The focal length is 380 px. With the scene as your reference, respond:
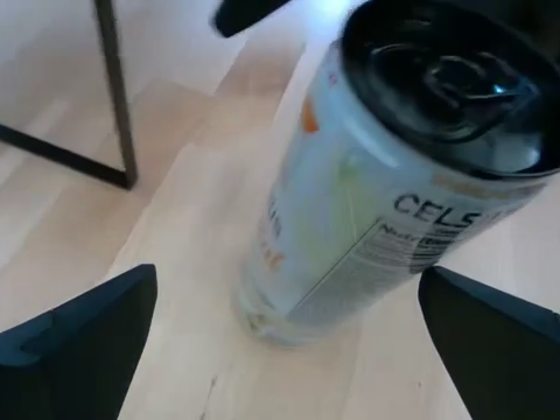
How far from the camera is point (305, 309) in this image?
15.8 centimetres

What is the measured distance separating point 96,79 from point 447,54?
0.245 metres

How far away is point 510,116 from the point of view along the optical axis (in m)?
0.096

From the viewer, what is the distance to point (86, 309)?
0.072 meters

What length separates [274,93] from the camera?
0.297m

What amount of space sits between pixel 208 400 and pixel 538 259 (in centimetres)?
23.8

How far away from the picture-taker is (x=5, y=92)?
23.9 cm

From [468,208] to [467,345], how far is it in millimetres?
32

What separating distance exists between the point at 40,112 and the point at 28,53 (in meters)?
0.061

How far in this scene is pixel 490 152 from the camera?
0.090m

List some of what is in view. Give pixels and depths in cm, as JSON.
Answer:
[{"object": "can", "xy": [362, 198], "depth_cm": 10.2}]

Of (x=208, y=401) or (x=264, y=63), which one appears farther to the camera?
(x=264, y=63)

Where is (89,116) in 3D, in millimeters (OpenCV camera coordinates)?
(-129, -64, 245)

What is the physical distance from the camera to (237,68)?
303mm

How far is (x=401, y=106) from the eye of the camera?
0.290ft

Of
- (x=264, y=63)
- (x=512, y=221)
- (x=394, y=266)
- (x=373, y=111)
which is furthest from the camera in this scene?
(x=264, y=63)

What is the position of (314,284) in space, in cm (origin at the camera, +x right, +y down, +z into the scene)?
(1.2, 2.7, 14.0)

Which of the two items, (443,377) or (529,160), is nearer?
(529,160)
